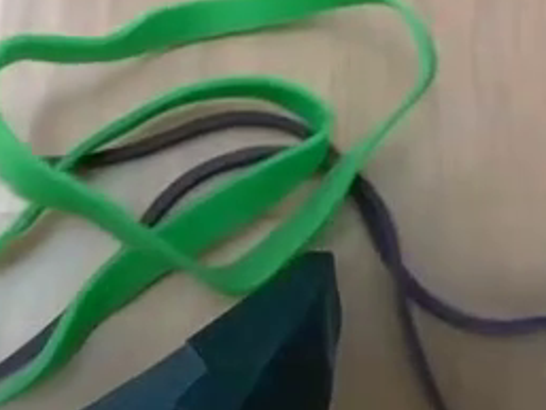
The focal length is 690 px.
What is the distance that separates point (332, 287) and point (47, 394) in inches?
1.54

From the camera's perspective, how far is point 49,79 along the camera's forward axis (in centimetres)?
9.7

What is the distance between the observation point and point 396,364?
98mm

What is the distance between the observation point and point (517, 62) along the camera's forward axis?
0.343ft

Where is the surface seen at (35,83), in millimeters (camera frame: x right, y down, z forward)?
(-31, -16, 96)

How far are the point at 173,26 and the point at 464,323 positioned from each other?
5.9cm

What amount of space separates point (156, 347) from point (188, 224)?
1.7 cm

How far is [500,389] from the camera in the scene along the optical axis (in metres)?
0.099

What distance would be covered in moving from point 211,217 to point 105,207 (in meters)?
0.013

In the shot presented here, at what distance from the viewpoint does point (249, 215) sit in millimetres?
97

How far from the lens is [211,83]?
98 millimetres

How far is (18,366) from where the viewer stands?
93 millimetres

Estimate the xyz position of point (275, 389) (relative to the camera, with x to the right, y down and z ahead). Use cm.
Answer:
(0.1, 2.0, 7.6)

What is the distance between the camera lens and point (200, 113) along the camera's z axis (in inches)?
3.92

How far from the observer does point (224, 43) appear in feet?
0.331

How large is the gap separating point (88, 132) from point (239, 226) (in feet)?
0.078

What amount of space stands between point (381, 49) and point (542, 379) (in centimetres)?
5.6

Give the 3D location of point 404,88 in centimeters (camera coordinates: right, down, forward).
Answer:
(2.0, -1.8, 10.2)
